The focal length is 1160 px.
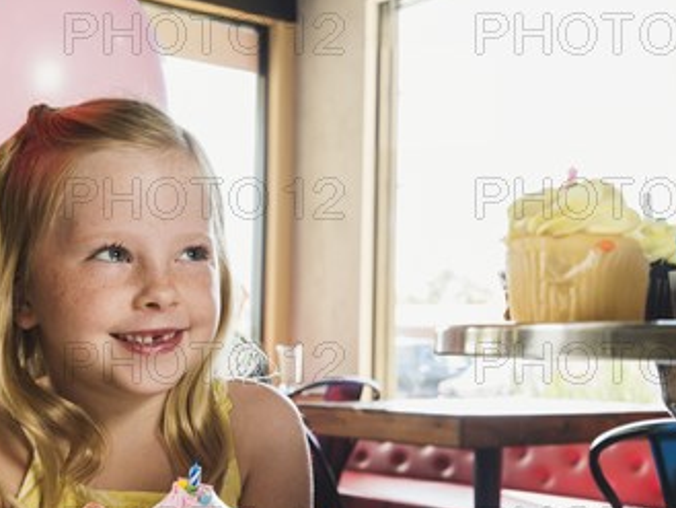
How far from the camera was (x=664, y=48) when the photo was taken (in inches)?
191

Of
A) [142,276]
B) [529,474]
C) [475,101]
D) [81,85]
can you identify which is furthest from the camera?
[475,101]

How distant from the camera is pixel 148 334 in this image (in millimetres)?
1163

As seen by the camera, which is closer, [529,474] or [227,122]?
[529,474]

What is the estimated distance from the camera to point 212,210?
1292 millimetres

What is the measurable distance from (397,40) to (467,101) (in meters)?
0.57

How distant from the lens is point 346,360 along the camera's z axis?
6.13 metres

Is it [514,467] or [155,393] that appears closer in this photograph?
[155,393]

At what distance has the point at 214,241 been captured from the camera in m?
1.27

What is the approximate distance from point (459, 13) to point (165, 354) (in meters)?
4.92

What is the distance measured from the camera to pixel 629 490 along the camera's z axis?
4291mm

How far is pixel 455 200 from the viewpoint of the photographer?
232 inches

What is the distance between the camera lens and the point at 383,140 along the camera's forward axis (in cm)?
615

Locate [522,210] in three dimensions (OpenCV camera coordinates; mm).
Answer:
(132, -30, 838)

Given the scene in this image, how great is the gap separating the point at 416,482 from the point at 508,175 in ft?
5.09

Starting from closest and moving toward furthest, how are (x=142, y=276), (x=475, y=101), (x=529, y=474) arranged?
1. (x=142, y=276)
2. (x=529, y=474)
3. (x=475, y=101)

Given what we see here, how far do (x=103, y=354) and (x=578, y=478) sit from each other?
3.64 meters

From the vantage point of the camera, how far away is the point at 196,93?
6.25 metres

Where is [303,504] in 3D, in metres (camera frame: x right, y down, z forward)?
(-0.04, 0.28, 1.28)

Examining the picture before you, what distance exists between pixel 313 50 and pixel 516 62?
1.34 m

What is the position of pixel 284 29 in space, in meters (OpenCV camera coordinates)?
(-0.30, -1.25, 6.50)

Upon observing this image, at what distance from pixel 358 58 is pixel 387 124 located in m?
0.38

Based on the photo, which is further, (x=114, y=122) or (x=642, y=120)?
(x=642, y=120)
